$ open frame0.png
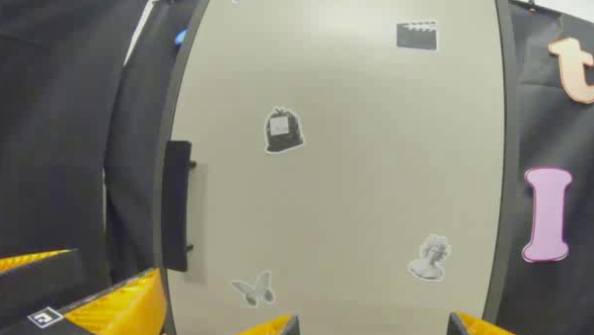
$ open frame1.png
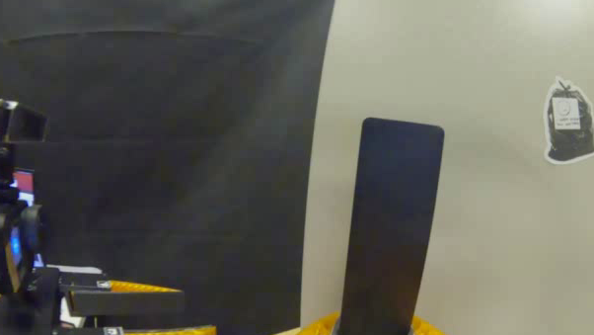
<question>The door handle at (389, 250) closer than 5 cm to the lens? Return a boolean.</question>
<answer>False</answer>
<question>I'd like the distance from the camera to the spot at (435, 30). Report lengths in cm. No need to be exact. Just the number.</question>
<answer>15</answer>
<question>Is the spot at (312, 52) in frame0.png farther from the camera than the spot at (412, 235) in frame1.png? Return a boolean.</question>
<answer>True</answer>
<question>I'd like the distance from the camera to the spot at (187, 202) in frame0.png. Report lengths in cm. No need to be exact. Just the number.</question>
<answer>30</answer>
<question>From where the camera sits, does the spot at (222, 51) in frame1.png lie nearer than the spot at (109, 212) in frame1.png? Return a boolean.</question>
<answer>False</answer>
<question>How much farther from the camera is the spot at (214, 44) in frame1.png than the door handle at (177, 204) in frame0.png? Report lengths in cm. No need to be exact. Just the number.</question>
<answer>27</answer>
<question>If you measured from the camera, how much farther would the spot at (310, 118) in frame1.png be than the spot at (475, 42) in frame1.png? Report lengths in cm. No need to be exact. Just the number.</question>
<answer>57</answer>
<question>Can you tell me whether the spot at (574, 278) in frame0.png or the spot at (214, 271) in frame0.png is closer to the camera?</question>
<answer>spot at (214, 271) in frame0.png</answer>
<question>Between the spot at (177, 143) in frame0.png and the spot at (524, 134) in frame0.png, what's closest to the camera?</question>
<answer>spot at (177, 143) in frame0.png</answer>
